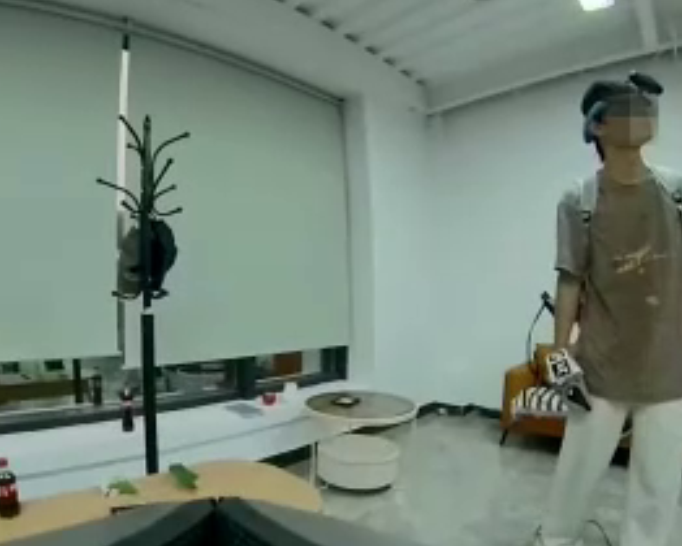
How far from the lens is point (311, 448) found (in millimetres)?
2375

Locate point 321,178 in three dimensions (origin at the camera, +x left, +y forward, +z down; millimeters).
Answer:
(126, 2864, -686)

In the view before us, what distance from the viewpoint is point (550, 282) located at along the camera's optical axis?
310.2cm

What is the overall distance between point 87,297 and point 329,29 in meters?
2.40

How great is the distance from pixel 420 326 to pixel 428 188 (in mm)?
1212

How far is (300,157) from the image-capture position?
2715 millimetres

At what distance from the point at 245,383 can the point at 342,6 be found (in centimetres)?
252.2

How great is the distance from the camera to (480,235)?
346.0 centimetres

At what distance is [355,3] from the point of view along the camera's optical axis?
2.40 meters

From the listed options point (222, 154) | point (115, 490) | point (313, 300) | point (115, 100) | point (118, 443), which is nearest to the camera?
point (115, 490)

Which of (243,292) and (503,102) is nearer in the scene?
(243,292)

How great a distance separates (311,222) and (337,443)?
145.0cm

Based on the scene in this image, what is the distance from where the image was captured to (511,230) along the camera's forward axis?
10.820 ft

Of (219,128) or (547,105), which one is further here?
(547,105)

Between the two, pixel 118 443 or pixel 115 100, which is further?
pixel 115 100

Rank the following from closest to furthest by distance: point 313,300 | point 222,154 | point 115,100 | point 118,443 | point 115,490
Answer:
point 115,490, point 118,443, point 115,100, point 222,154, point 313,300

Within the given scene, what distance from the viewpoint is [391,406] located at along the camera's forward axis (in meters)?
2.11

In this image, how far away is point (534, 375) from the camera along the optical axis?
2889 mm

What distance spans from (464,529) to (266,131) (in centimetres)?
247.3

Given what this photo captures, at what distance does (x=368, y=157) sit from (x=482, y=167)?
43.93 inches

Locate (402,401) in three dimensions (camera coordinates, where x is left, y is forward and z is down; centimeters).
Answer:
(-36.2, 221.5, 71.1)

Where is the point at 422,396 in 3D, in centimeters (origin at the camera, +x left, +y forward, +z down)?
(-73.0, 339.9, 104.0)

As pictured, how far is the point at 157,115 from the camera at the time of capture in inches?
74.98
